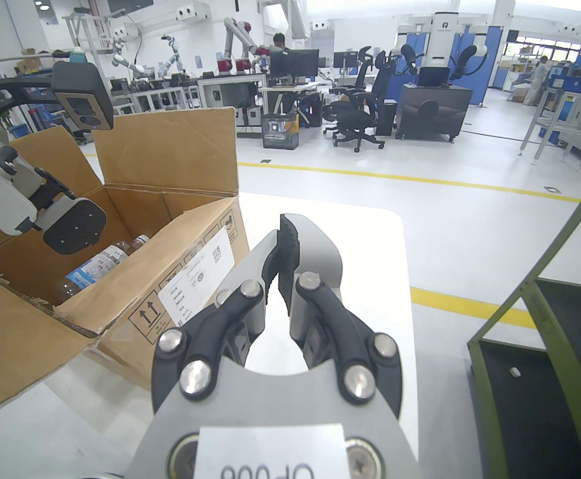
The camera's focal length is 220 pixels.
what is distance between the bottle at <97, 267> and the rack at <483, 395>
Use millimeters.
approx 1092 mm
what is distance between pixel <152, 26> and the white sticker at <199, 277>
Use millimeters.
approx 7003 mm
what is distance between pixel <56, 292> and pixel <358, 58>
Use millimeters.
approx 3728 mm
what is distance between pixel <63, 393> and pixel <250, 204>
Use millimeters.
approx 514 mm
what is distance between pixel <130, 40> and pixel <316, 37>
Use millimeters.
approx 4154 mm
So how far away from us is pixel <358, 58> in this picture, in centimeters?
The depth is 280.3 cm.
